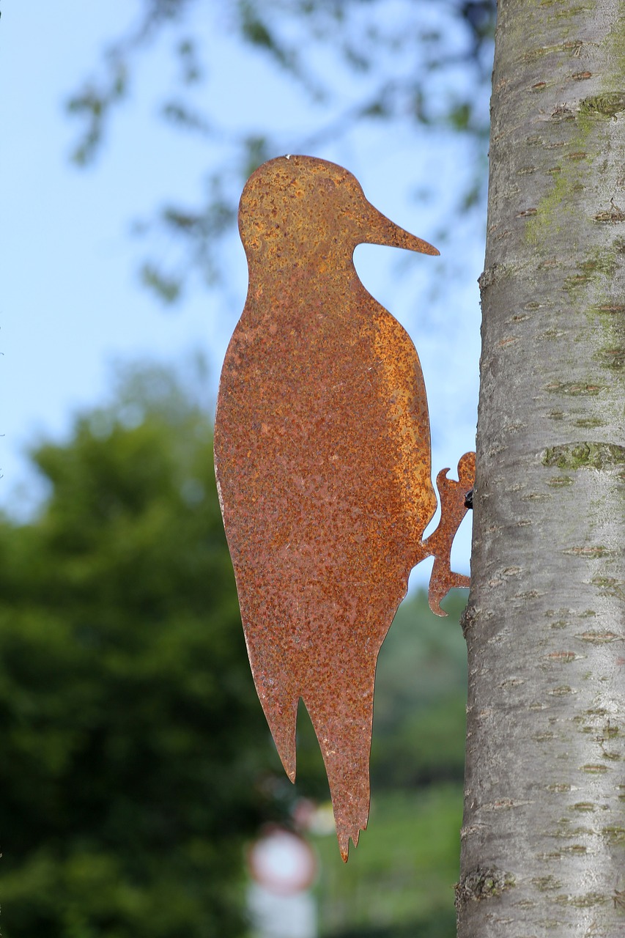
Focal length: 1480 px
Operator: Measure the rusty woodpecker cutout at (327, 465) for me, longest side. Give it in centimeters. Roughly is fine. Leave out the unit.
Robot: 30
Operator: How much distance separates the camera from the rusty woodpecker cutout at (327, 465), in centimeters? Roughly is fine. Leave out the unit.
Robot: 62
Operator: Could you tell me the width of the rusty woodpecker cutout at (327, 465), in centimeters? Roughly is fine. Leave out the unit.
Robot: 11
